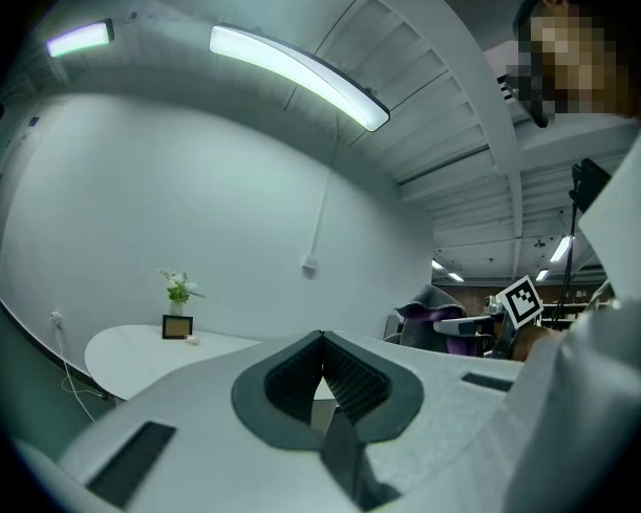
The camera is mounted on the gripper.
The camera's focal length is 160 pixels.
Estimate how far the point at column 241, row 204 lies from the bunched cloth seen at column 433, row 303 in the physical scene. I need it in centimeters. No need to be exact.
Looks like 106 cm.
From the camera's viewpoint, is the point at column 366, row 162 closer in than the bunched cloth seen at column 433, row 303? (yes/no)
No
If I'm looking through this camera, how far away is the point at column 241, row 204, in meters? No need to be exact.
Depth: 0.92 m.
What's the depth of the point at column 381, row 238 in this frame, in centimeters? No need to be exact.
I'd estimate 152 cm.
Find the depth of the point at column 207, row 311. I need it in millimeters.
That's 783 mm.
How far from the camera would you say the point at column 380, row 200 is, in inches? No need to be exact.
Approximately 61 in.
